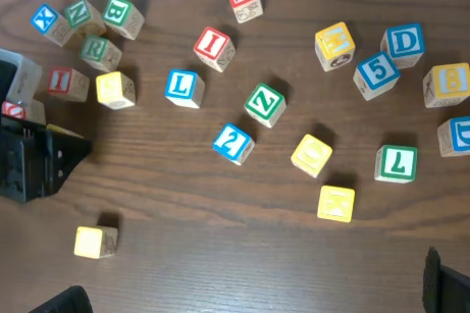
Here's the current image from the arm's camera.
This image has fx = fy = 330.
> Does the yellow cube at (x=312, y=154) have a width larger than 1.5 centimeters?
Yes
